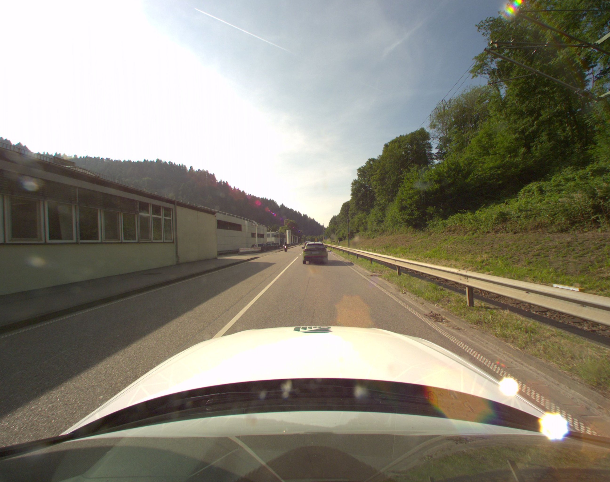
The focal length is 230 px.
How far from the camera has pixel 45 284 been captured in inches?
301

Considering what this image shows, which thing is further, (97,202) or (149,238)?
(149,238)

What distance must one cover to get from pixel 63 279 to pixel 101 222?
2627 millimetres

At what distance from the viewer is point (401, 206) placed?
104 feet

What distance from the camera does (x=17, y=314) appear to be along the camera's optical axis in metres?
4.76

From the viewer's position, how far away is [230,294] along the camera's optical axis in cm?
684

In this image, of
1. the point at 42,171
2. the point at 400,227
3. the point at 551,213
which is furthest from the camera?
the point at 400,227

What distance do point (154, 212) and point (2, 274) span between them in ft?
27.5

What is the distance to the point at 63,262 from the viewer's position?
8.26 meters

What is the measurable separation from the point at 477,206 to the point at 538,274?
19.3 metres

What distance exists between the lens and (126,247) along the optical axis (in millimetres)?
11080

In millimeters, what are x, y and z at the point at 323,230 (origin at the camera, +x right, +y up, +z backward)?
(4313, 2905, -69426)

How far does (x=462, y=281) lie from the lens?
4.65m

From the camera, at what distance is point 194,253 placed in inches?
679

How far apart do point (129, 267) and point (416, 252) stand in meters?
23.9

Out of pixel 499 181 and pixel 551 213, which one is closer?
pixel 551 213

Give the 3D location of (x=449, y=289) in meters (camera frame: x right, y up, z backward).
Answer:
(3.73, -1.32, -6.07)

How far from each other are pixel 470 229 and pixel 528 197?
4532mm

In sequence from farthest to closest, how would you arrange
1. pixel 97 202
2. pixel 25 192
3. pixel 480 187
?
pixel 480 187 > pixel 97 202 > pixel 25 192

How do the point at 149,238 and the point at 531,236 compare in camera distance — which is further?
the point at 531,236

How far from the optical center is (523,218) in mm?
15845

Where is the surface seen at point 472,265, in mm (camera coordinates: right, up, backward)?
(10544, -1653, -14725)

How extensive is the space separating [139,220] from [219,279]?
19.8 feet
